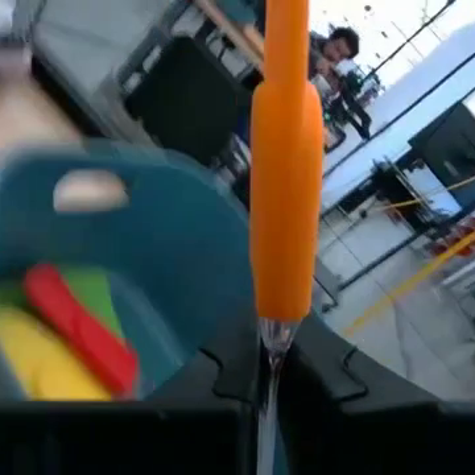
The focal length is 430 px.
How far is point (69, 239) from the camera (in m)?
0.194
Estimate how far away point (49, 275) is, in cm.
18.6
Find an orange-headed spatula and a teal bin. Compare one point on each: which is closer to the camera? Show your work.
Orange-headed spatula: pixel (285, 145), depth ≈ 6.7 cm
Teal bin: pixel (11, 210), depth ≈ 14.8 cm
Compare the depths: 6.7 < 14.8
Answer: orange-headed spatula
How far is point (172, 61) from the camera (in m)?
2.233
